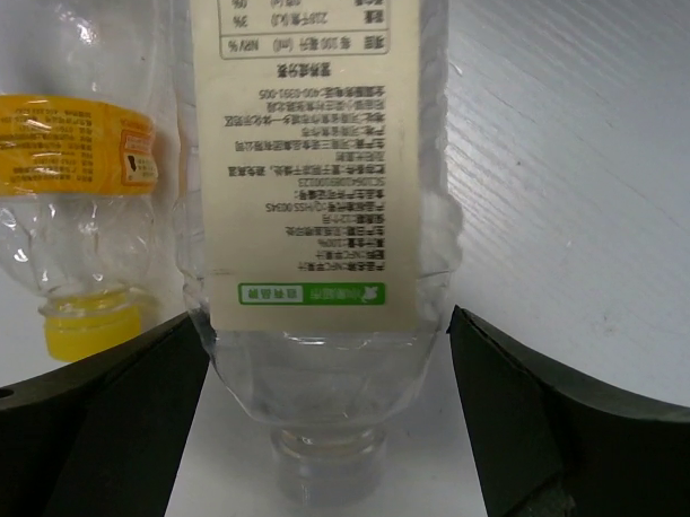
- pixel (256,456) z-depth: 19.7 cm
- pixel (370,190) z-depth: 10.0 cm
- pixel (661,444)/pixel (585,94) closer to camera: Pixel (661,444)
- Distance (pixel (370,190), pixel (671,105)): 14.7 cm
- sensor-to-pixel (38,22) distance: 18.0 cm
